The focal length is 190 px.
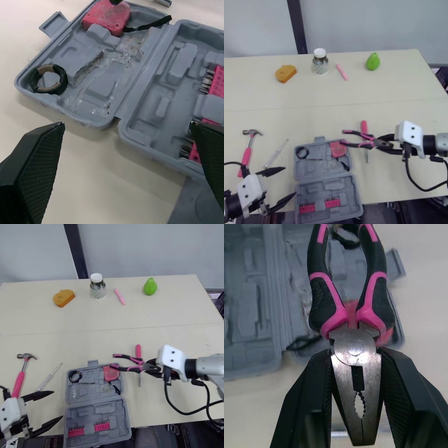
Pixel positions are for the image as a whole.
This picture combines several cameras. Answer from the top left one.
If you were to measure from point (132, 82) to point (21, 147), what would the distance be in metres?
0.157

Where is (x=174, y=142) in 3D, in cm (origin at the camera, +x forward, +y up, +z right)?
(17.2, -2.8, 5.7)

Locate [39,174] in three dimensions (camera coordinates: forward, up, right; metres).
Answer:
(0.070, -0.024, -0.027)

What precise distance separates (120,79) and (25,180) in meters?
0.168

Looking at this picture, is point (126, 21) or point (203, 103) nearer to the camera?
point (203, 103)

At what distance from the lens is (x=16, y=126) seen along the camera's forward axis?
0.194m

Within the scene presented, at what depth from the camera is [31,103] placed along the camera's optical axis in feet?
0.683

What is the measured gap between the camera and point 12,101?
21.1 cm

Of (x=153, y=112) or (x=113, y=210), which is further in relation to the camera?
(x=153, y=112)

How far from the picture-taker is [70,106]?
0.198 metres

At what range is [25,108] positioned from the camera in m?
0.205

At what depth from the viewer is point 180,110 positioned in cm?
19.0

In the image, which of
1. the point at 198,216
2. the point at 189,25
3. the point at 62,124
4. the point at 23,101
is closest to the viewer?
the point at 62,124

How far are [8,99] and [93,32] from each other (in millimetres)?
139

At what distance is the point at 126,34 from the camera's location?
0.844ft

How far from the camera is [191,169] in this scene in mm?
148

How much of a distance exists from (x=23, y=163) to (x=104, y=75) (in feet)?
0.551
